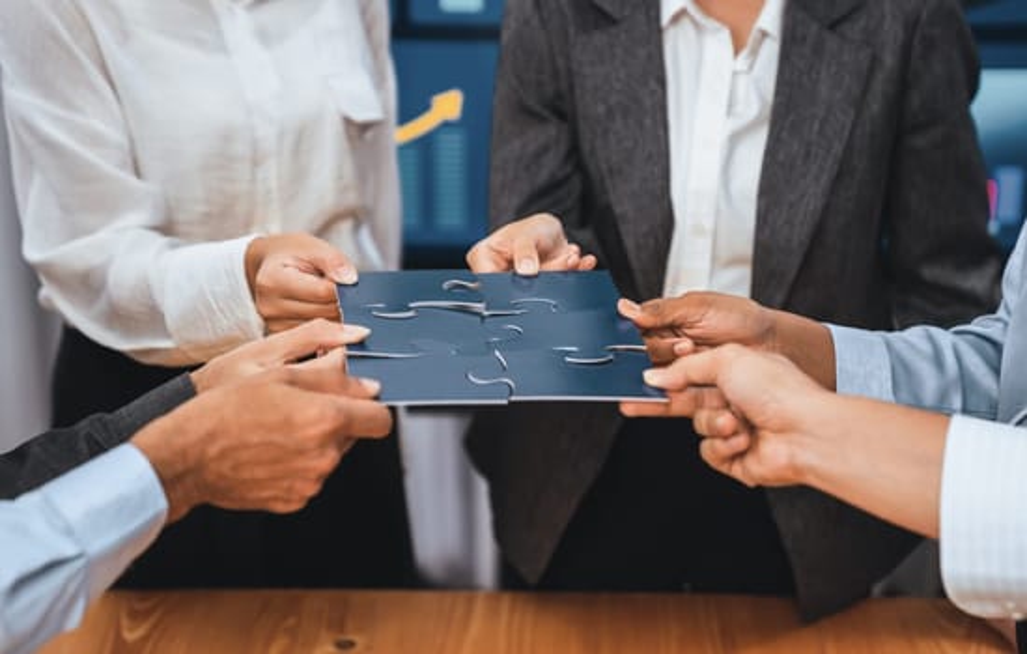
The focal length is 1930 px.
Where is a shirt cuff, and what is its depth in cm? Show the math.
Location: (111, 511)
Endpoints: (96, 597), (118, 447)
Apparent size = sqrt((118 - 96)**2 + (597 - 447)**2) = 152 px
Actual size ~ 9.0 cm
Depth = focal length * actual size / apparent size = 1930 * 9.0 / 152 = 114.3 cm
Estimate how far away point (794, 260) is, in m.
1.493
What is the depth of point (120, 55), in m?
1.513
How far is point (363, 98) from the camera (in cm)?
159.3
